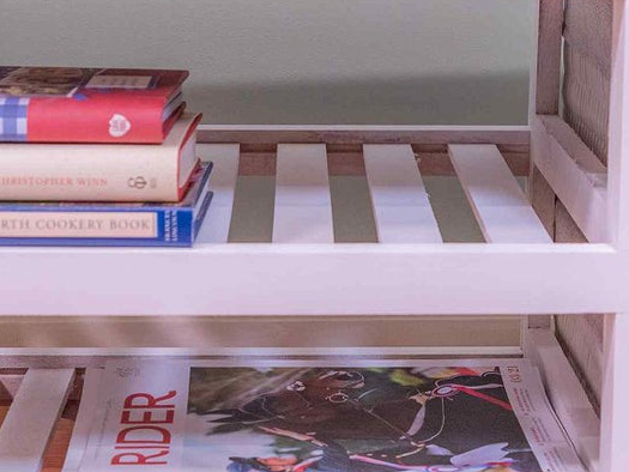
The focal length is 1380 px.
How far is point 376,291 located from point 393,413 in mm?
284

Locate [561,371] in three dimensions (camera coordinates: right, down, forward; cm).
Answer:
(21, 12, 118)

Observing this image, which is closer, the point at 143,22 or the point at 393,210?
the point at 393,210

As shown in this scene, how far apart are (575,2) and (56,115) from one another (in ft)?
1.69

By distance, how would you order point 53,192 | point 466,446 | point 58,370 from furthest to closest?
point 58,370 > point 466,446 > point 53,192

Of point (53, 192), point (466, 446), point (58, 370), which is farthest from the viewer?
point (58, 370)

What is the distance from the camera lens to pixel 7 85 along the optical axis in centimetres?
94

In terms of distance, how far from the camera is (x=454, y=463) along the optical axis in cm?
104

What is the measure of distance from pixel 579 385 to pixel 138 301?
432 mm

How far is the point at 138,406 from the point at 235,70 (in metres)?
0.39

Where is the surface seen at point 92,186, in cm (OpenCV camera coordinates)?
(-14, -3, 88)

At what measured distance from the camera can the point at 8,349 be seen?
1.35 m

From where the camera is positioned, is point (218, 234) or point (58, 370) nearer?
point (218, 234)

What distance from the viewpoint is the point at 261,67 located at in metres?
1.39

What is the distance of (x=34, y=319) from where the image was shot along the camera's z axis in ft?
4.71

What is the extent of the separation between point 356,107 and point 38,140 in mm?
564

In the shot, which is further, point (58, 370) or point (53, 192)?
point (58, 370)

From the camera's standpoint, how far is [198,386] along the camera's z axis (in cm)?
121

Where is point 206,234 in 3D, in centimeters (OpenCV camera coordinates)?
(-7, 0, 96)

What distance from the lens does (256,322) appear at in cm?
143

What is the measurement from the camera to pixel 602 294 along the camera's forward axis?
88 centimetres

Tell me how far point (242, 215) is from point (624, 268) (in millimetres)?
645

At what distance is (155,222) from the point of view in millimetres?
878
